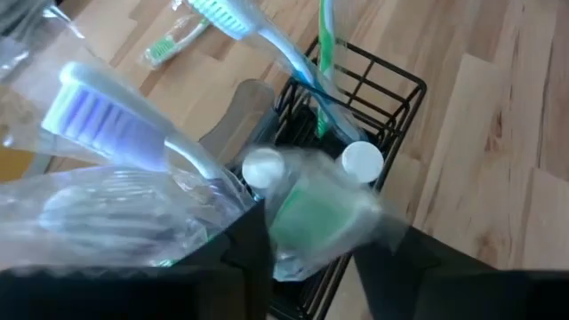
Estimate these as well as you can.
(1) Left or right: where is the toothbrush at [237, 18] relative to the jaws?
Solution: left
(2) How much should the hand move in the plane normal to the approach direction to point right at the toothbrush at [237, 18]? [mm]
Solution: 30 mm to the left, then 71 mm up
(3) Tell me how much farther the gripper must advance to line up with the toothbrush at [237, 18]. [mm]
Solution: 36 mm
